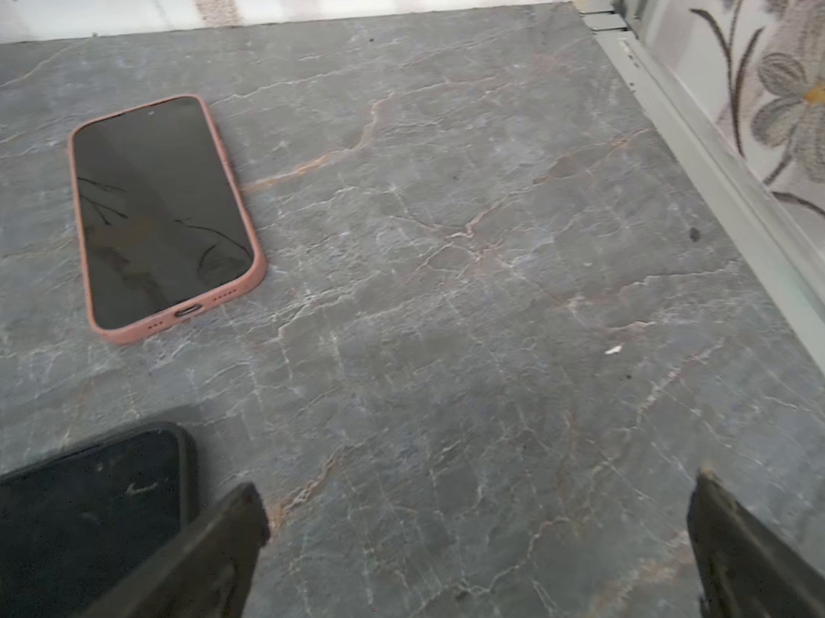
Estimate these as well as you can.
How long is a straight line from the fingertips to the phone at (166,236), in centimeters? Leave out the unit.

20.3

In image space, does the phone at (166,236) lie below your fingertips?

no

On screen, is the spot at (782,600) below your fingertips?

yes

